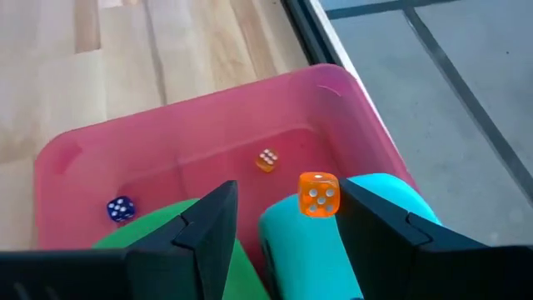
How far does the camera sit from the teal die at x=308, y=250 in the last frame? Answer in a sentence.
It's 0.114 metres away.

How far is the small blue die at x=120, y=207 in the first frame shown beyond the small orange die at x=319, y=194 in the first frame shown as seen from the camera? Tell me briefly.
0.084 metres farther.

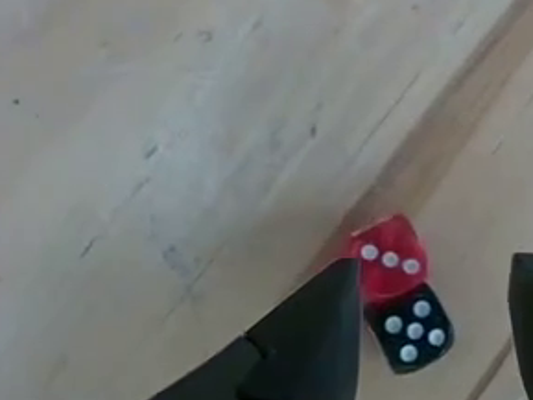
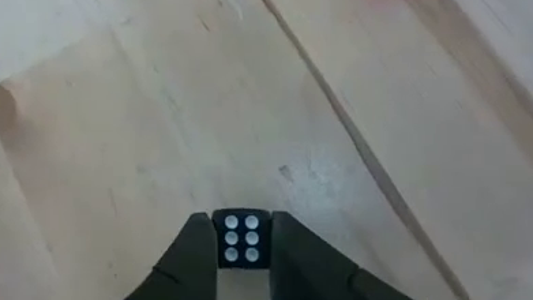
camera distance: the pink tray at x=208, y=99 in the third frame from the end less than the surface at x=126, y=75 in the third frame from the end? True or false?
true

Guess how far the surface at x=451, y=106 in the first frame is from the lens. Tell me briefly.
About 1.264 metres.

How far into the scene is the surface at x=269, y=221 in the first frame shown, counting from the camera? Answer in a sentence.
Its depth is about 0.131 metres.

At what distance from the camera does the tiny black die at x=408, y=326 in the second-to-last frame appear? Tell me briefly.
Maybe 0.108 metres.

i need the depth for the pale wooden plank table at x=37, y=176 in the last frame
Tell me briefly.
Roughly 0.113 metres from the viewpoint.

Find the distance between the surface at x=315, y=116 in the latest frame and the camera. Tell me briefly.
Roughly 0.121 metres from the viewpoint.

